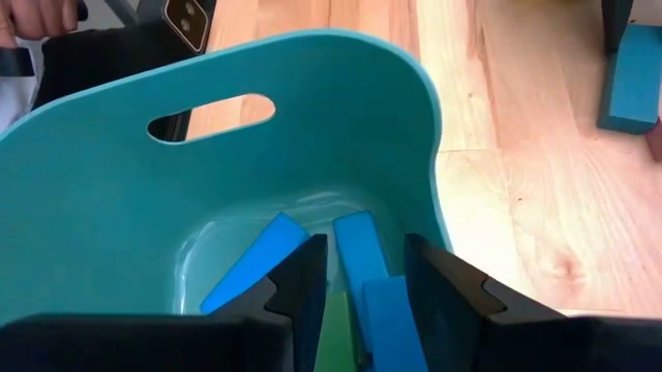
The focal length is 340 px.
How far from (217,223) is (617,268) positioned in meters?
0.239

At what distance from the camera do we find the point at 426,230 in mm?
149

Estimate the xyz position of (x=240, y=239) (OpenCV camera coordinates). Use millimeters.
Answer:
(-62, 34, 223)

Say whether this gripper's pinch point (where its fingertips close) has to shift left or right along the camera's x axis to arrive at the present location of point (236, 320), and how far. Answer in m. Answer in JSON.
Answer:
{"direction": "left", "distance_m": 0.021}

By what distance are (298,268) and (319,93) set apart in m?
0.087

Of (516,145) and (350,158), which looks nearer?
(350,158)

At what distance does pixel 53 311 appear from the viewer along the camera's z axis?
0.151m

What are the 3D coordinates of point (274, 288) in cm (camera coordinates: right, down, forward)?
(-1.2, 2.0, 6.7)

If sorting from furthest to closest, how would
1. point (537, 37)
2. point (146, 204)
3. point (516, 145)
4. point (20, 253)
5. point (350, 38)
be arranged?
point (537, 37) → point (516, 145) → point (146, 204) → point (20, 253) → point (350, 38)

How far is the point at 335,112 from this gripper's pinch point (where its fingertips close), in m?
0.067

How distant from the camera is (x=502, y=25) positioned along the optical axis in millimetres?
251

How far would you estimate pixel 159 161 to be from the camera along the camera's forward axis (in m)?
0.173

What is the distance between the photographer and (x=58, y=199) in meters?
0.151

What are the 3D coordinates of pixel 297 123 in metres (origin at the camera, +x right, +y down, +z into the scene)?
(-0.017, -0.031, 0.161)

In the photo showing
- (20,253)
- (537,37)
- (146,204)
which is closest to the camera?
(20,253)

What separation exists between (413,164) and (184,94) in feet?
0.326

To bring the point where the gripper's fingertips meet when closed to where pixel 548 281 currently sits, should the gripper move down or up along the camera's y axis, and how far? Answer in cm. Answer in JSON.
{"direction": "down", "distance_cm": 3.4}

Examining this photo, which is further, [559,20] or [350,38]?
[559,20]

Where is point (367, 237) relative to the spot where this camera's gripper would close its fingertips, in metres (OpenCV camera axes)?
(0.010, 0.010, 0.086)

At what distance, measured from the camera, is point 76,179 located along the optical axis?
154mm

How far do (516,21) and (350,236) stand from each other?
20.7cm

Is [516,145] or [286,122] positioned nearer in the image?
[286,122]

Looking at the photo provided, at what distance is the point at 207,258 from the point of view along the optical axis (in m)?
0.222

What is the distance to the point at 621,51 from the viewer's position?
21.2 centimetres

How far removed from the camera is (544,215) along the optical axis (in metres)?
0.199

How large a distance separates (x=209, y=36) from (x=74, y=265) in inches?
8.99

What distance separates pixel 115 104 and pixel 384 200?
140 millimetres
